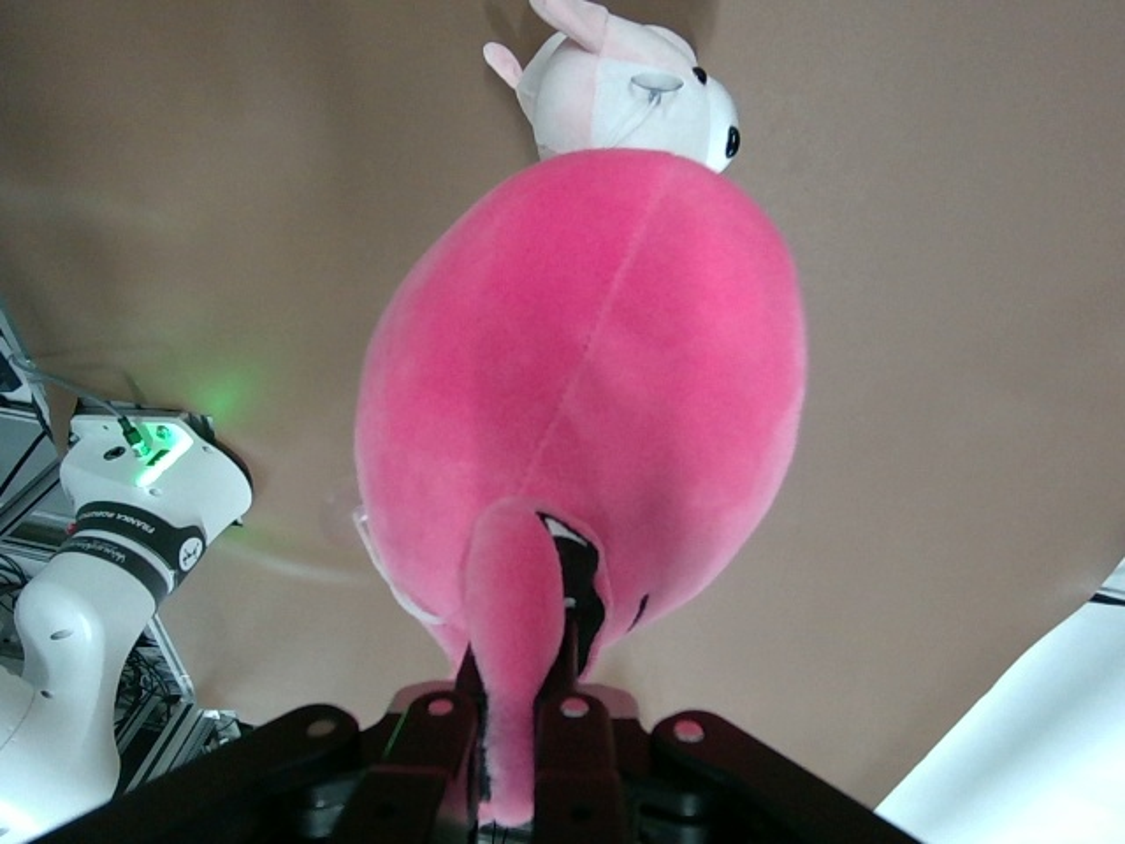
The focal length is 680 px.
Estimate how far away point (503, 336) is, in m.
0.17
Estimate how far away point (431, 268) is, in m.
0.19
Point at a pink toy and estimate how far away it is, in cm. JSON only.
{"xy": [584, 387], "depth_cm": 16.4}
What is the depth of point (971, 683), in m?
0.83
